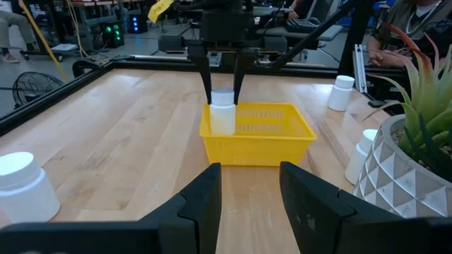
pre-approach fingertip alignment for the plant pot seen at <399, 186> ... 10.6 centimetres to the right, then 3.3 centimetres down.
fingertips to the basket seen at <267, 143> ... 19.0 centimetres.
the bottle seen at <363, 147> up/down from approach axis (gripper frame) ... 6.0 centimetres down.
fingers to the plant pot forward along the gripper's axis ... 3.5 centimetres.
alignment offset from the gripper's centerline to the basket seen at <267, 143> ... 4.0 centimetres to the right, then 6.3 centimetres down.
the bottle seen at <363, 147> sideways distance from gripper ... 15.6 centimetres to the right.
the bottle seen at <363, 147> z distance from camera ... 27.9 centimetres.
